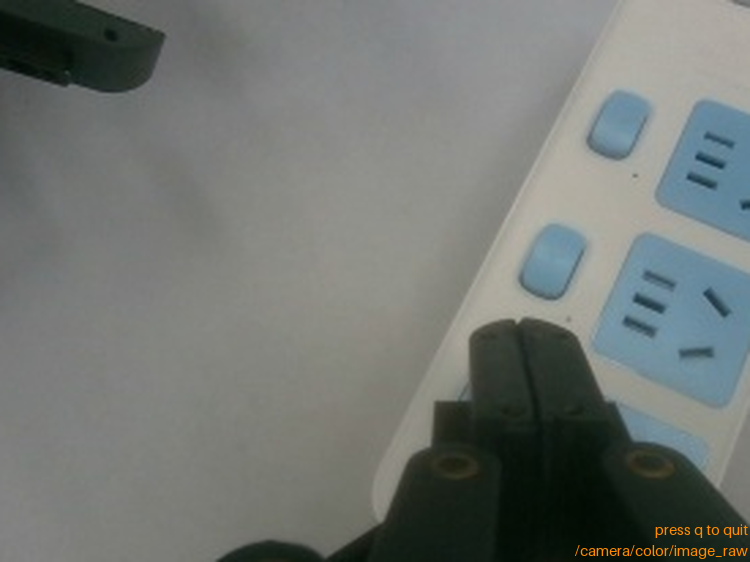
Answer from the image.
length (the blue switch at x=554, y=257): 18 mm
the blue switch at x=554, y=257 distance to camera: 143 mm
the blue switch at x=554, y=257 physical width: 12 mm
